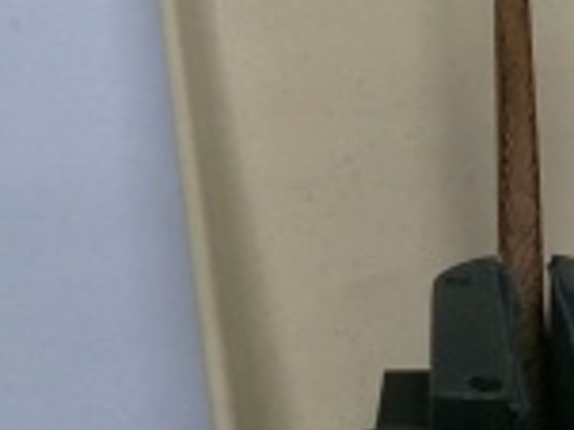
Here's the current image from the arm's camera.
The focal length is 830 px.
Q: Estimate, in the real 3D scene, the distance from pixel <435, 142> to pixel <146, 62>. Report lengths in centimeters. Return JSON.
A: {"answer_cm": 6.0}
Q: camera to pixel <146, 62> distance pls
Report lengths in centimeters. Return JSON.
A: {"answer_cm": 16.8}
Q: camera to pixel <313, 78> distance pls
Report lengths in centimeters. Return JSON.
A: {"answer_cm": 15.5}
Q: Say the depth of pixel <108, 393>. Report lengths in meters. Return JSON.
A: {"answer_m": 0.128}
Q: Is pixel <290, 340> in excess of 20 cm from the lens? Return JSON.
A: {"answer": false}
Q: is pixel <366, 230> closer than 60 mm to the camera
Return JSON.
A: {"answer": false}
